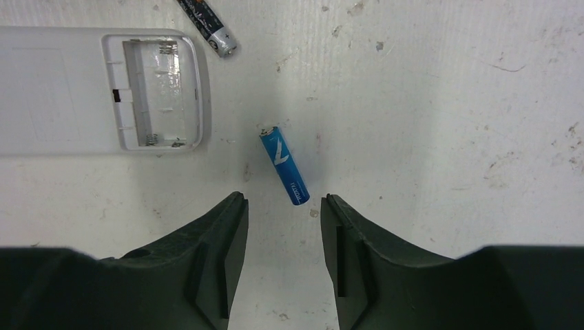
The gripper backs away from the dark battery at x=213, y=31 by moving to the right.
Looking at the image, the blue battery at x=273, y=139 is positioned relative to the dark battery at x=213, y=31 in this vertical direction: down.
